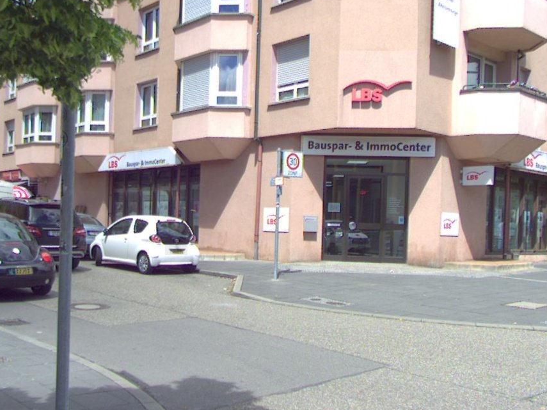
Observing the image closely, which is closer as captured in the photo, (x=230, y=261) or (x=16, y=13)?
(x=16, y=13)

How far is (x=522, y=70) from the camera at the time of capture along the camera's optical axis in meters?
21.3

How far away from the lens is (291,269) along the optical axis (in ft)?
54.1

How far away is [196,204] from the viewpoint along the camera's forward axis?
869 inches

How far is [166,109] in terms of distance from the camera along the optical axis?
22.5 m

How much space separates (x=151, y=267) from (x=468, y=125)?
30.6 ft

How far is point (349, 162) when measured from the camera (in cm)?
2158

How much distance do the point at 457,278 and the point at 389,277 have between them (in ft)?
5.19

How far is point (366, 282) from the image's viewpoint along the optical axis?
47.1 ft

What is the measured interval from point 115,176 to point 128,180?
1.46 metres

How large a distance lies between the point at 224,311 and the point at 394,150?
31.2 feet

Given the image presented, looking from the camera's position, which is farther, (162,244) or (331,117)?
(331,117)

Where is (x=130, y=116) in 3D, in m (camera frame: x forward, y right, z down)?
(24.09, -5.56, -3.28)

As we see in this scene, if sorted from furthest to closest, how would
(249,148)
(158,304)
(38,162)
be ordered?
(38,162), (249,148), (158,304)

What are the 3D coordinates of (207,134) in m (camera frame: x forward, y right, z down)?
(19.31, -2.04, -2.06)

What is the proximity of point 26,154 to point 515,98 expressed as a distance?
806 inches

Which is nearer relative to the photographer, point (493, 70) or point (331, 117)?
point (331, 117)

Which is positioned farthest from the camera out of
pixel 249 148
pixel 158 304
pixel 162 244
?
pixel 249 148

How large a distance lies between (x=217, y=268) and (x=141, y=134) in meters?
8.82

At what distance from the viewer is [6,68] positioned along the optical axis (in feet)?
9.24

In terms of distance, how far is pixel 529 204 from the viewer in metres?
23.0

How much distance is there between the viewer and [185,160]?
2132 centimetres

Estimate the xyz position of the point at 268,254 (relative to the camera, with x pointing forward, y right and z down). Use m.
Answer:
(19.03, -0.20, 1.44)
